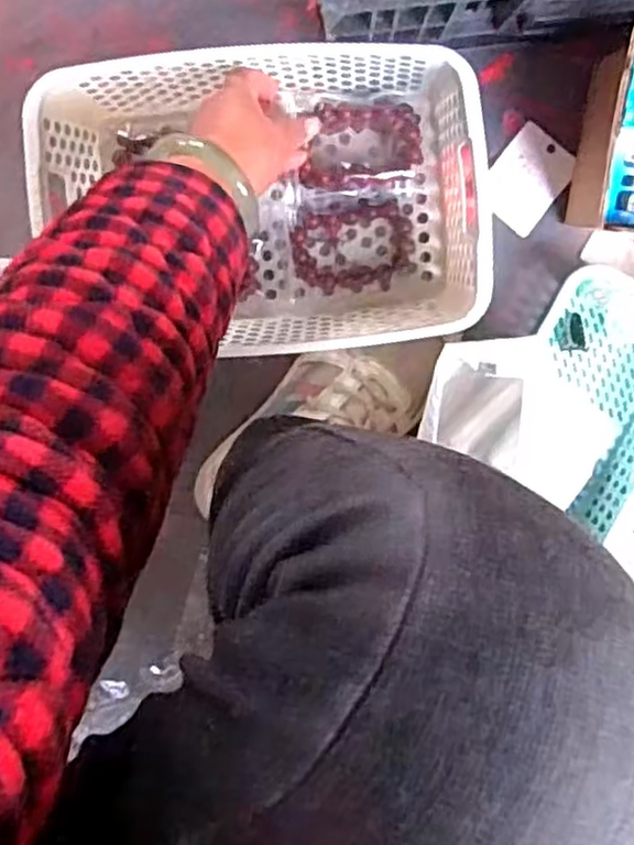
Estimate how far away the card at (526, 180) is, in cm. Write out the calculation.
Endpoints: (557, 141), (496, 218)
Real size ~ 7.7 cm
Apparent size = sqrt((557 - 496)**2 + (218 - 141)**2) = 98 px
Focal length ~ 800 px
Distance = focal length * real size / apparent size = 800 * 7.7 / 98 = 62.9 cm
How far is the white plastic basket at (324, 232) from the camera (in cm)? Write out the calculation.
Endpoints: (24, 193), (487, 193)
Real size ~ 32.9 cm
Apparent size = 487 - 24 = 463 px
Distance = focal length * real size / apparent size = 800 * 32.9 / 463 = 56.8 cm
